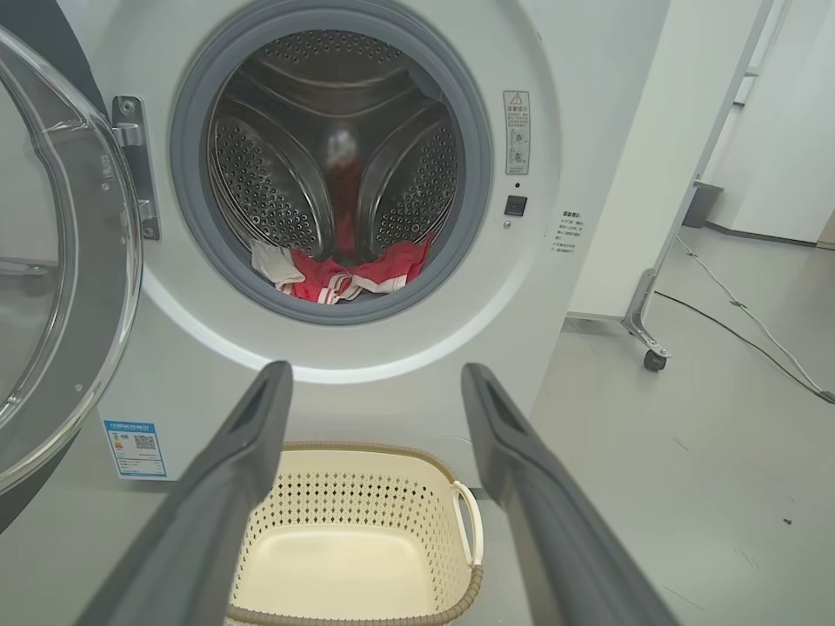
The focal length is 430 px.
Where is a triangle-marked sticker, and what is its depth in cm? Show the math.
Position in the image: (517, 131)
Opposite edges: (516, 90), (519, 174)
Apparent size = √((519 − 516)² + (174 − 90)²) = 84 px
Real size ≈ 7.9 cm
Distance = focal length × real size / apparent size = 430 × 7.9 / 84 = 40.4 cm
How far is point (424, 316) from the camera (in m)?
0.52
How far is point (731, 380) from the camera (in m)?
1.14
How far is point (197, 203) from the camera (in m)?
0.44
